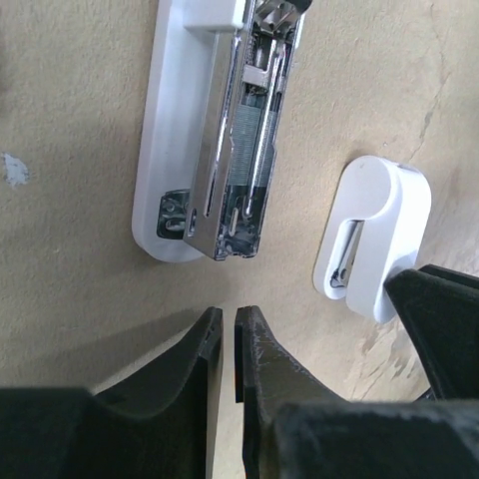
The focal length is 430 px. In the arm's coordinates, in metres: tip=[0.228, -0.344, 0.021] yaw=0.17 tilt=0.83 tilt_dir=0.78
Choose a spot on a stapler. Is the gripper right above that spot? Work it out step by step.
Stapler: pixel (226, 40)
Spot straight below the gripper: (214, 302)
Gap right in the picture ≈ -0.014 m, after correcting for the viewing angle (in raw pixels, the point is right of the landing spot)
Gap up in the picture ≈ 0.085 m
Picture right, in the arm's axes = (cos(yaw), sin(yaw)) = (cos(0.17), sin(0.17)) = (0.986, 0.169)
Picture up, in the arm's axes = (-sin(yaw), cos(yaw)) = (-0.169, 0.986)
Move = gap right × picture right + gap up × picture up = -0.014 × (0.986, 0.169) + 0.085 × (-0.169, 0.986) = (-0.028, 0.081) m
Target = tip + move = (0.228, -0.344) + (-0.028, 0.081) = (0.200, -0.263) m
Length of the move = √((-0.028)² + 0.081²) = 0.086 m
Lined up (within 0.02 m)? 0.086 ≥ 0.02, so no
